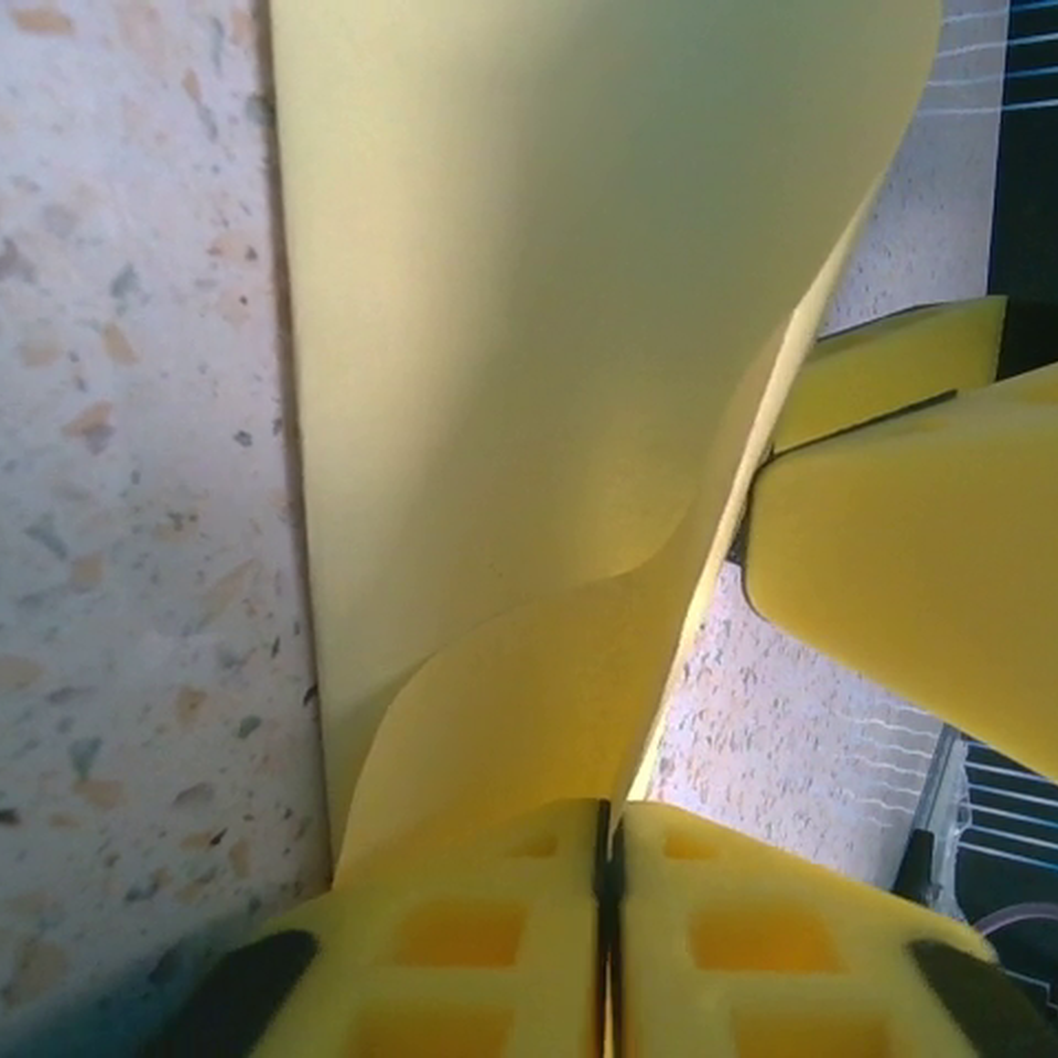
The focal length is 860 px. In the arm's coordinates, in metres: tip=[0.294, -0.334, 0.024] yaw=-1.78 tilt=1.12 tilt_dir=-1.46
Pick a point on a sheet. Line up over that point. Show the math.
Sheet: pixel (556, 331)
Spot straight below the gripper: (502, 812)
Gap right in the picture ≈ -0.006 m (measured parallel to the ground, though from here the point appears right of the landing spot)
Gap up in the picture ≈ 0.054 m
Picture right, in the arm's axes = (cos(yaw), sin(yaw)) = (cos(-1.78), sin(-1.78)) = (-0.208, -0.978)
Picture up, in the arm's axes = (-sin(yaw), cos(yaw)) = (0.978, -0.208)
Move = gap right × picture right + gap up × picture up = -0.006 × (-0.208, -0.978) + 0.054 × (0.978, -0.208) = (0.054, -0.005) m
New position = tip + move = (0.294, -0.334) + (0.054, -0.005) = (0.348, -0.339) m
Distance to move = √(0.054² + (-0.005)²) = 0.054 m
Lined up already (within 0.02 m)? 0.054 ≥ 0.02, so no
